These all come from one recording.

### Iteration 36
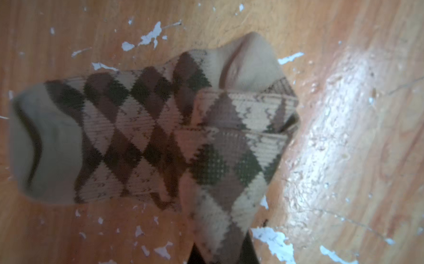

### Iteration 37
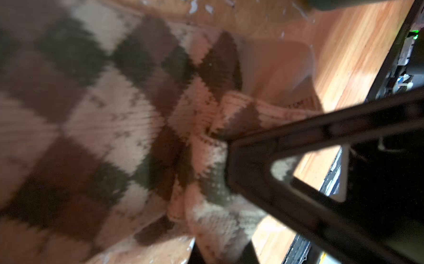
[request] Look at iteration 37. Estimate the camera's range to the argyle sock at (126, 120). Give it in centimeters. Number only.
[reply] 6.5
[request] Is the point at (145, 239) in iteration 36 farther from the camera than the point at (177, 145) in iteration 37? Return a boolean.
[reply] true
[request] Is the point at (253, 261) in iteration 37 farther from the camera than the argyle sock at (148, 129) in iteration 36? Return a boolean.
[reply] false
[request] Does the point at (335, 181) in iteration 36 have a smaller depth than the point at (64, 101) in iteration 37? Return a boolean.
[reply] false
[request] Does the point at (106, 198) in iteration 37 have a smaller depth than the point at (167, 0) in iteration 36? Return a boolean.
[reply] true
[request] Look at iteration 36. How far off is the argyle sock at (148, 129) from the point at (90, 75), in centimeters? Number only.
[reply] 5.8
